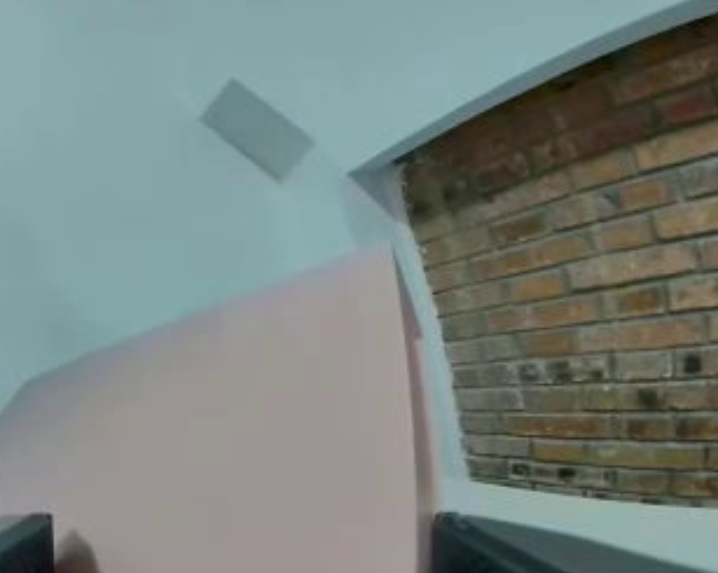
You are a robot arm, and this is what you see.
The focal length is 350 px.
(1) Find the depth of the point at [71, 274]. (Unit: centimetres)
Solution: I'd estimate 45.3cm.
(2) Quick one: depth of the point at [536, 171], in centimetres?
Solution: 70.9cm or so.
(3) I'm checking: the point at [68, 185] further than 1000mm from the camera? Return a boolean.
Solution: False
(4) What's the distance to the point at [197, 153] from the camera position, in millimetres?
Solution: The point at [197, 153] sits about 696mm away.
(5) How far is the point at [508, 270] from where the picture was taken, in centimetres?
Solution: The point at [508, 270] sits about 77.7cm away.
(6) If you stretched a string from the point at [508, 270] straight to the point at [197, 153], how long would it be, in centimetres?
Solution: Estimated: 69.4cm.
